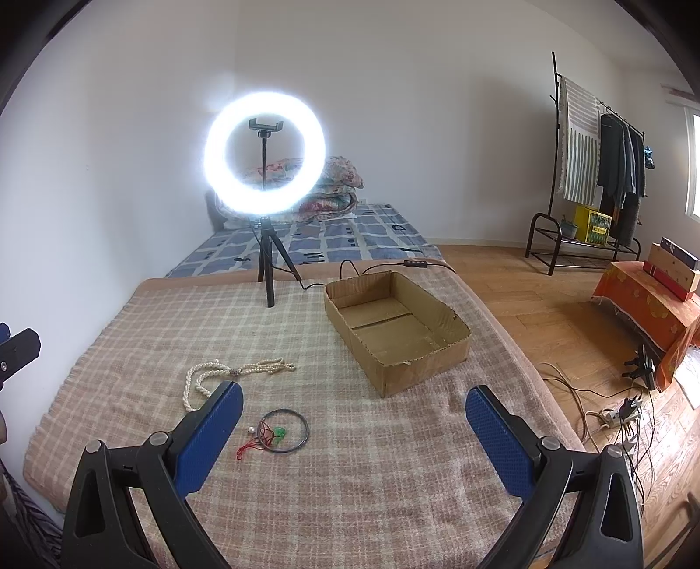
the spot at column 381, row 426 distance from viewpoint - 0.3 m
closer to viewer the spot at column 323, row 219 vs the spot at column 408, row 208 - the spot at column 323, row 219
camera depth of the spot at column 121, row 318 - 0.5 m
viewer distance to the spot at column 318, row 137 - 0.5 m
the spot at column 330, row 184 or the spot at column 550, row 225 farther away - the spot at column 550, row 225
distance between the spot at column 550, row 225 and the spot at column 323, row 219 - 1.8 m
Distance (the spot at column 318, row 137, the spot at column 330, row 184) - 0.8 m
